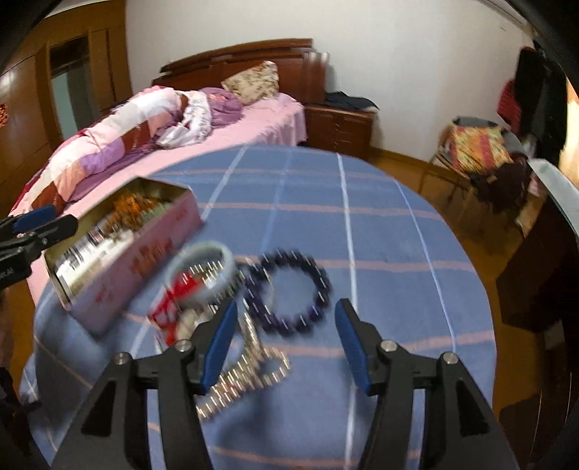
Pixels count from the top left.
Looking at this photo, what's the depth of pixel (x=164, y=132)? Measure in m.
0.884 metres.

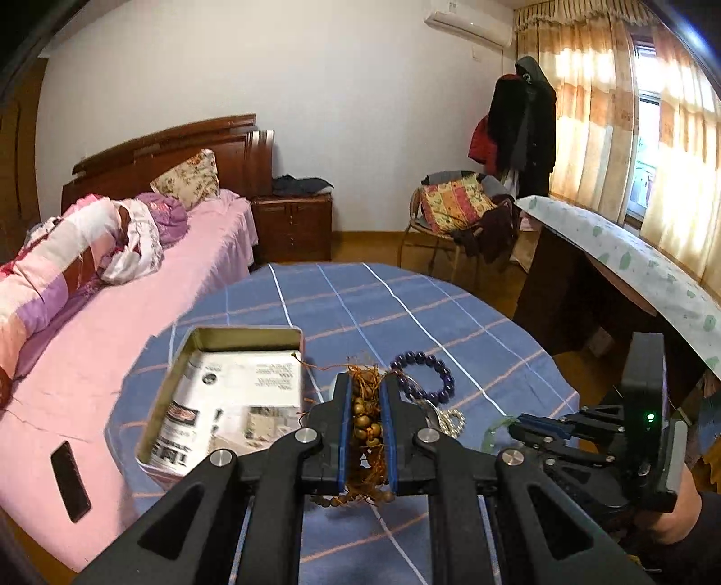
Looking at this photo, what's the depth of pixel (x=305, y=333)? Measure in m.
0.385 metres.

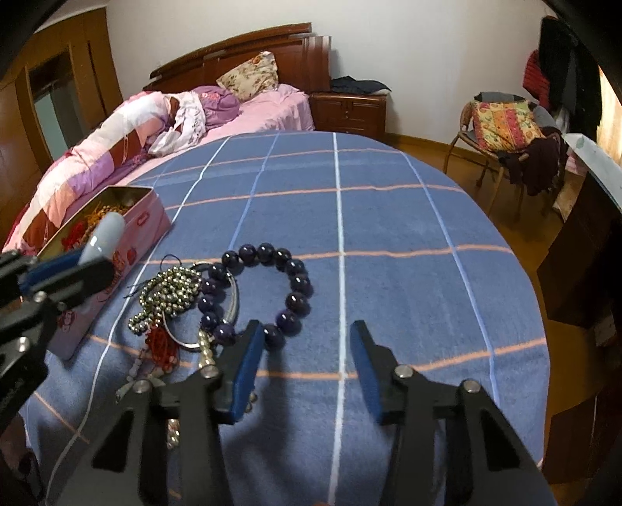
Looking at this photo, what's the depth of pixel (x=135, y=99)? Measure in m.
0.683 metres.

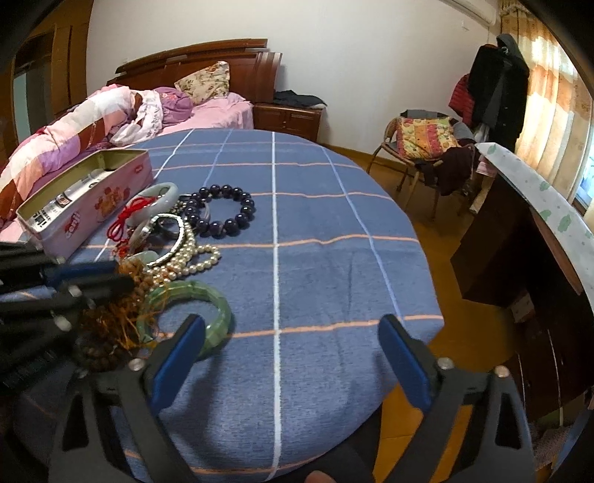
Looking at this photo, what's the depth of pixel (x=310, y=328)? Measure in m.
0.144 metres.

